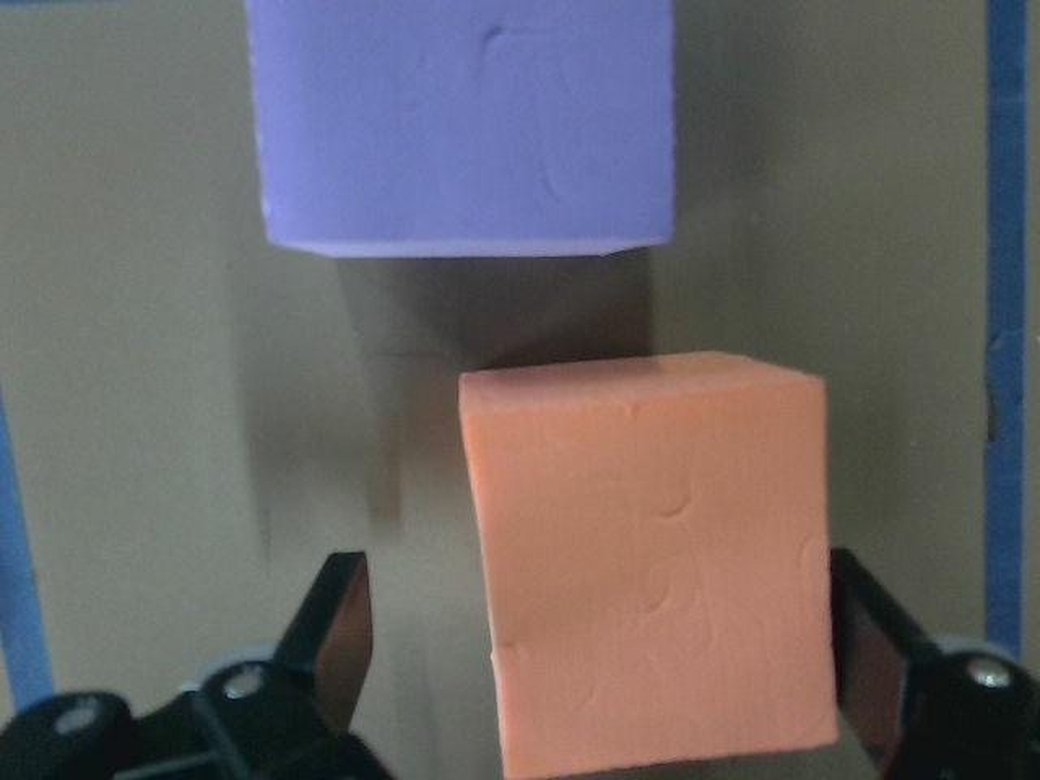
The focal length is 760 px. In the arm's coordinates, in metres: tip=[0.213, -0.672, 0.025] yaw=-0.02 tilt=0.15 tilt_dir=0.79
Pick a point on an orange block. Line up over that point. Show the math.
Orange block: pixel (652, 491)
Going straight down, the gripper lands at: (588, 571)
Error right in the picture: about 0.005 m
Error up in the picture: about 0.025 m
Picture right, in the arm's axes = (cos(yaw), sin(yaw)) = (cos(-0.02), sin(-0.02)) = (1.000, -0.020)
Picture up, in the arm's axes = (-sin(yaw), cos(yaw)) = (0.020, 1.000)
Move = error right * picture right + error up * picture up = 0.005 * (1.000, -0.020) + 0.025 * (0.020, 1.000) = (0.005, 0.025) m
Goal = tip + move = (0.213, -0.672) + (0.005, 0.025) = (0.218, -0.647) m
Length of the move = sqrt(0.005^2 + 0.025^2) = 0.025 m
Lined up before the move (within 0.02 m)? 0.025 >= 0.02, so no
